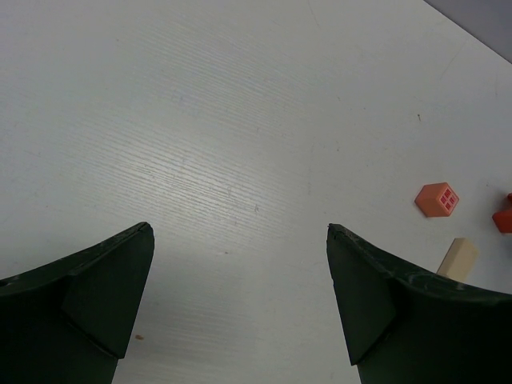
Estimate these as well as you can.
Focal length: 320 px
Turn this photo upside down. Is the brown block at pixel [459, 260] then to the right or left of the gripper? left
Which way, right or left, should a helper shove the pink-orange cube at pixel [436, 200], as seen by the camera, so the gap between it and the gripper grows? right
